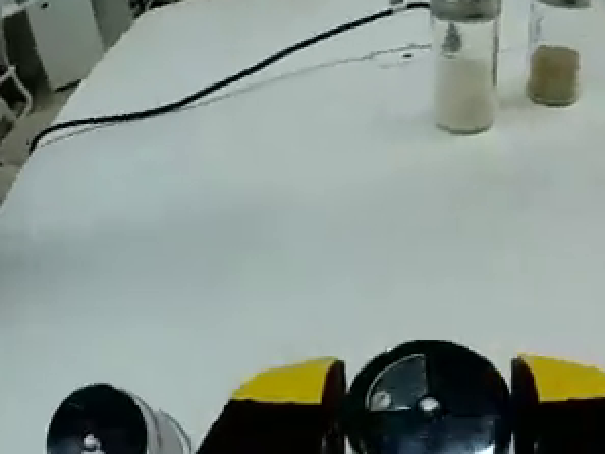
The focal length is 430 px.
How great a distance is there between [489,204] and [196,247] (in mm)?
196

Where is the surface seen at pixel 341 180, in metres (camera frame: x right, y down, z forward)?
(0.028, -0.033, 0.305)

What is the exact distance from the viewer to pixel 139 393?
0.692ft

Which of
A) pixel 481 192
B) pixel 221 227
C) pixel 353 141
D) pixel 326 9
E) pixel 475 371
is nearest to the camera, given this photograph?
pixel 475 371

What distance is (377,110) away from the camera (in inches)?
14.41

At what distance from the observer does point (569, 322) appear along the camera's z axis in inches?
7.24

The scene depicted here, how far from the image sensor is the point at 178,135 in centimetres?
40.0

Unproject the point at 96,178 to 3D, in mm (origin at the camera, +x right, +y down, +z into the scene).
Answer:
(-201, -38, 377)

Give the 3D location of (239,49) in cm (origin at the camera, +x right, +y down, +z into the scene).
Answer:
(-9.7, -23.3, 54.9)

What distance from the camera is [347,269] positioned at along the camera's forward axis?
0.245 meters

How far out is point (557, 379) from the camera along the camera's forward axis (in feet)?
0.266

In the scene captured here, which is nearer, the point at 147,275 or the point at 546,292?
the point at 546,292

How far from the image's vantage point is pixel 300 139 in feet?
1.164

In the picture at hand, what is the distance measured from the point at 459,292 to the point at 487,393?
0.421ft

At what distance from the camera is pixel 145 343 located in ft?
0.771

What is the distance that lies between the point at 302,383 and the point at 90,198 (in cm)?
32.6

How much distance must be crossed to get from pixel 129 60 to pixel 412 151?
0.529 m

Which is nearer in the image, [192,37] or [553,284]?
[553,284]

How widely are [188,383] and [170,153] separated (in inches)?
9.02

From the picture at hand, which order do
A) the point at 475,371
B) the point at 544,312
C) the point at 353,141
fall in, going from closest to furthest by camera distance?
the point at 475,371 → the point at 544,312 → the point at 353,141

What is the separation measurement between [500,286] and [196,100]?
0.369 m

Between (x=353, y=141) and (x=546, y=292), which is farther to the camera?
(x=353, y=141)

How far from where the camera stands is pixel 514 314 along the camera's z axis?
0.647ft
